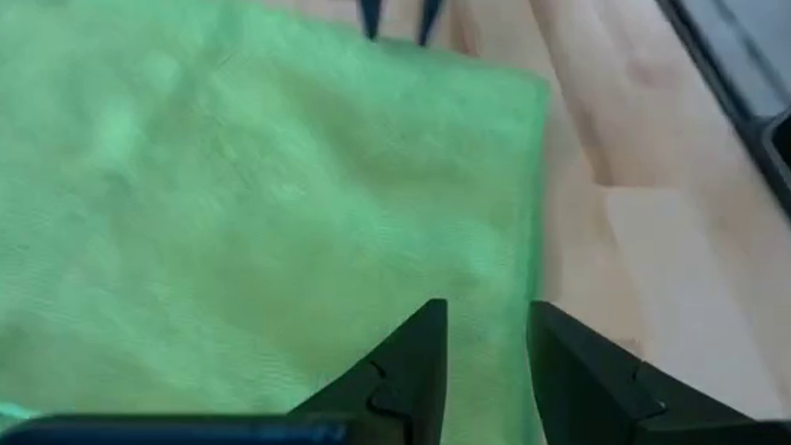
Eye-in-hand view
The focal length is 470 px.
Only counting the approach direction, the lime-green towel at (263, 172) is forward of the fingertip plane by 3 inches.
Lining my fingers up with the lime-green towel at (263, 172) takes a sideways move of 3 inches left.
